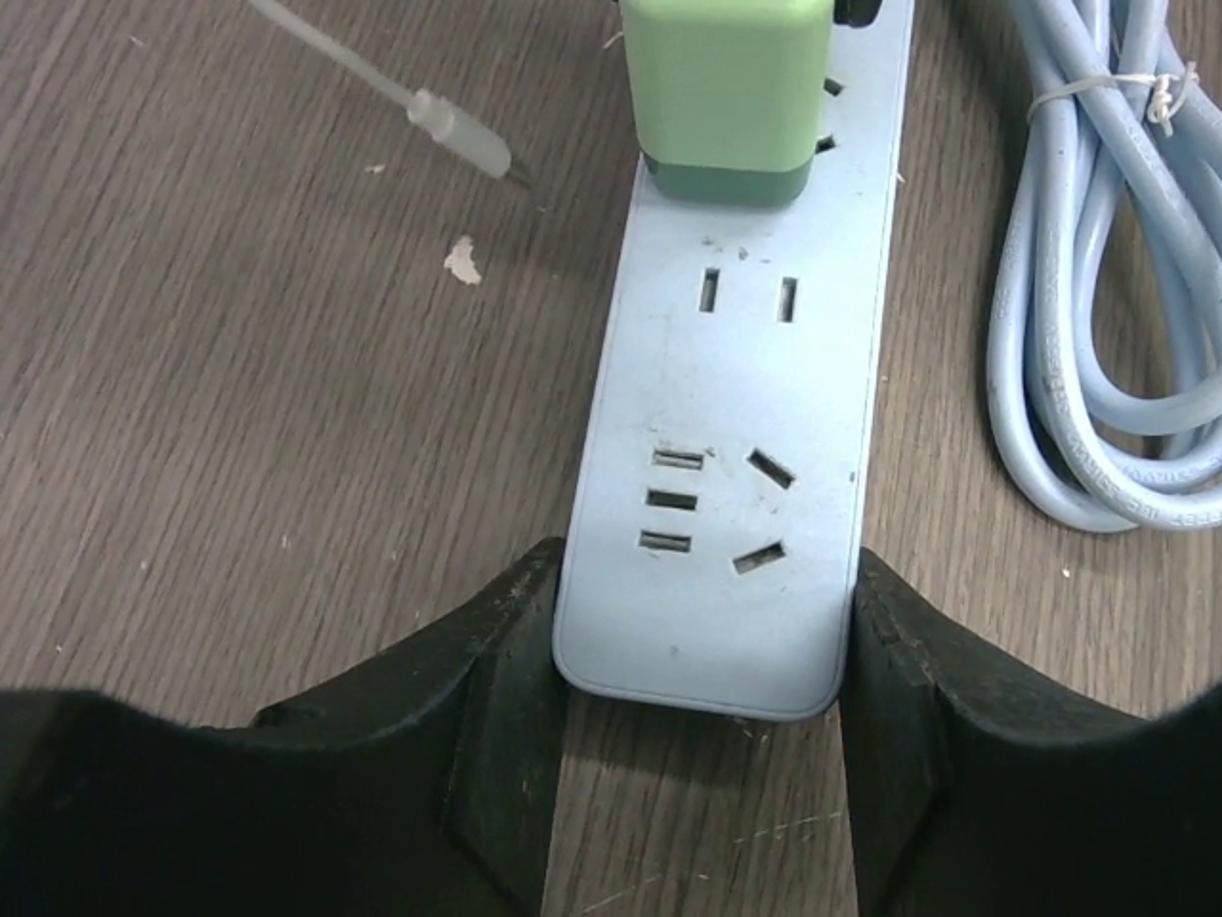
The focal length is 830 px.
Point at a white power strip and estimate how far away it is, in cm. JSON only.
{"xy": [711, 564], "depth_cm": 12.3}
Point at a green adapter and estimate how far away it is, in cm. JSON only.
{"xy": [728, 56], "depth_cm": 10.4}
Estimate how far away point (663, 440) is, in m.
0.128
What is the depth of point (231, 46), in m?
0.170
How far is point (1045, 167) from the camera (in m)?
0.170
